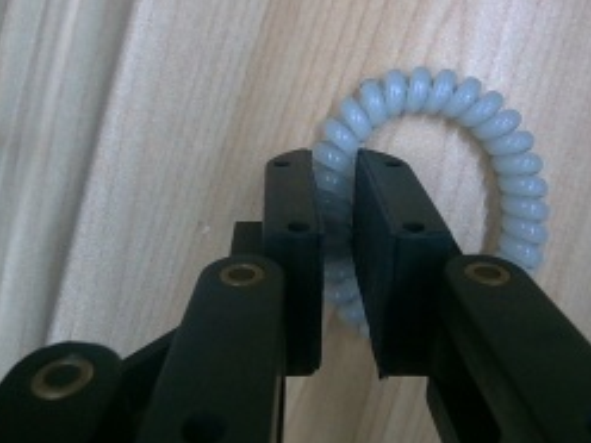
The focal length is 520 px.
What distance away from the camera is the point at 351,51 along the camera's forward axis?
0.108m

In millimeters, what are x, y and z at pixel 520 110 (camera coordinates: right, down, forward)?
(48, -24, 108)

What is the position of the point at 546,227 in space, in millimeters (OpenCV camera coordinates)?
(54, 1, 110)

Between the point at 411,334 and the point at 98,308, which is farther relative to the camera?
the point at 98,308

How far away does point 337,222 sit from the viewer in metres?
0.099

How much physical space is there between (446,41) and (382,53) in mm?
14

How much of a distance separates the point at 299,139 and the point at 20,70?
6.2 centimetres

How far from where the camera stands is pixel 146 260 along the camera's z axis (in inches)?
4.45

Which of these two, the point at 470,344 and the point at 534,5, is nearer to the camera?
the point at 470,344

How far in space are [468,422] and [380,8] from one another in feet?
0.266

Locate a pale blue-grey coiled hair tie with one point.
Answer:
[496, 134]

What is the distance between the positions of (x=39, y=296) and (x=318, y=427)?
0.223 feet

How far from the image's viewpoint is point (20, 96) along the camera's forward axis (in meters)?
0.111

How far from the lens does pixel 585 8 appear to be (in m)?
0.106

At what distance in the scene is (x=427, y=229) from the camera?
77 mm

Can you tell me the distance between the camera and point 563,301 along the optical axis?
0.112 metres

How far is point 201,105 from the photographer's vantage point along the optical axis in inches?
4.32
